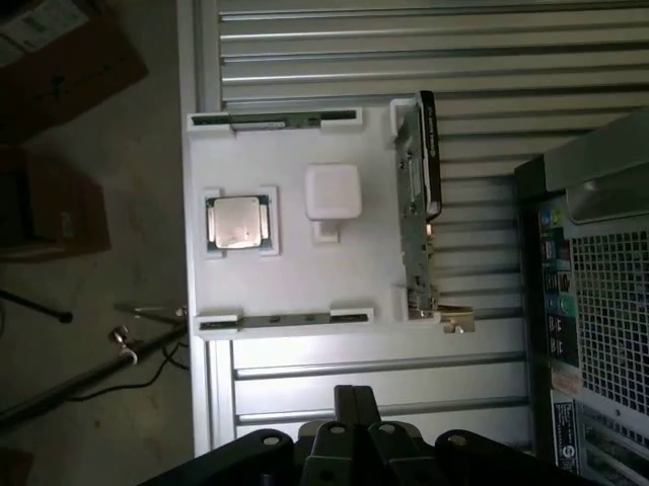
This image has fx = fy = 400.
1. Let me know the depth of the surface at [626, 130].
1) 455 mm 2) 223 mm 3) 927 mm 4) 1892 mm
2
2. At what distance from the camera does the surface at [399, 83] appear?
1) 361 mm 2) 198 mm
1
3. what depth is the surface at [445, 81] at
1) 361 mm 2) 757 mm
1
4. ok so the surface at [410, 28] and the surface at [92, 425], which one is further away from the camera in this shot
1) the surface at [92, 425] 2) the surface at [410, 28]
1
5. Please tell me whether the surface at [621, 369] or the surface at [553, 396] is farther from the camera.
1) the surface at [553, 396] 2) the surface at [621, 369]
1
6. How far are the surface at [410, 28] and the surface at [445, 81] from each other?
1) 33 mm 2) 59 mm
2
